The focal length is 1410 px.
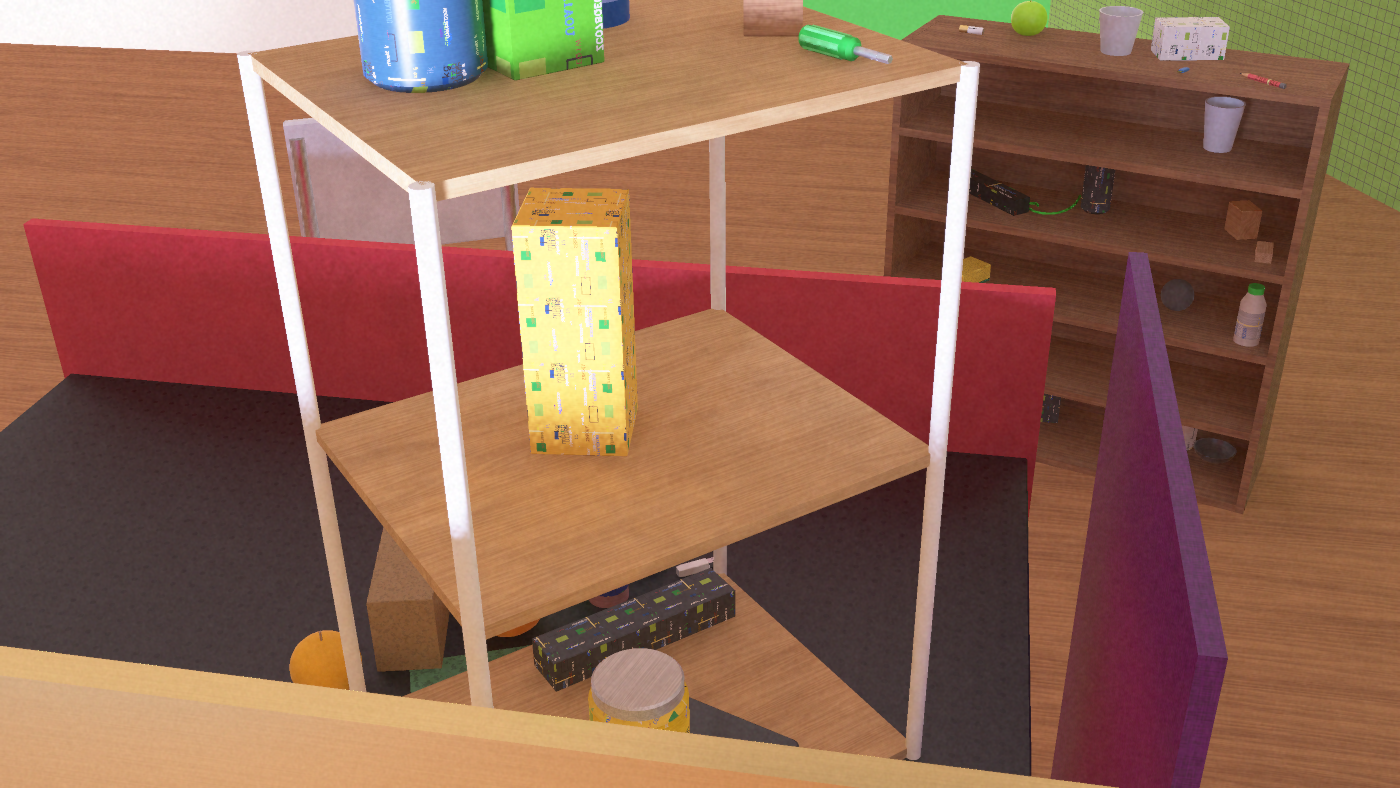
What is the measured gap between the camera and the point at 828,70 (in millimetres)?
958

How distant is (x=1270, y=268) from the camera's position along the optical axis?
270.8cm

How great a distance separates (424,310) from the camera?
813 millimetres

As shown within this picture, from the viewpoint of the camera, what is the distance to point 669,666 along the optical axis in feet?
3.84

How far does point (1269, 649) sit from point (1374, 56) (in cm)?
255.9

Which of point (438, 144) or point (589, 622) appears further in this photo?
point (589, 622)

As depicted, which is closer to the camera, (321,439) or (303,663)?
(321,439)

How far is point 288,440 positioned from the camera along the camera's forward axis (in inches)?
69.89

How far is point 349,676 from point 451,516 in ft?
1.57

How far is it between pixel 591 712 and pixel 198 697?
0.52m

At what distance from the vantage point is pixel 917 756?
1.27 m

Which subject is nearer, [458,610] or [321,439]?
[458,610]

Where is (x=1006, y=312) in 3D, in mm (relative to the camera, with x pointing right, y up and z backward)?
(354, 94, -1627)

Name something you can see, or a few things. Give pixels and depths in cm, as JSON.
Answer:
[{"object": "screwdriver", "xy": [837, 44], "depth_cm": 96.9}]

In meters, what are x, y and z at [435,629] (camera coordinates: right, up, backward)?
(-0.257, -0.229, -1.367)

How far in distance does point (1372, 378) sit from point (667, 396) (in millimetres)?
2780

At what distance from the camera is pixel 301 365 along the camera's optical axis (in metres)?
1.13

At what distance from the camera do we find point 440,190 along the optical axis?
0.79 meters
